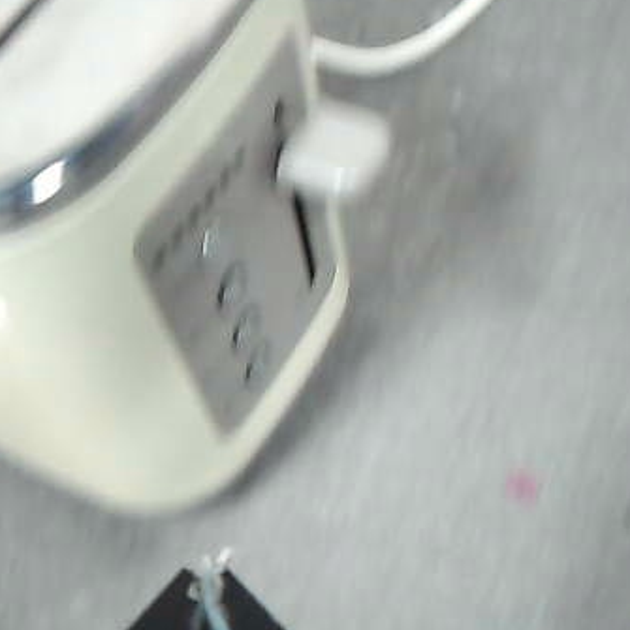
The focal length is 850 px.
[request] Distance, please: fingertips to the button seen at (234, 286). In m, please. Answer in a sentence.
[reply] That's about 0.146 m.
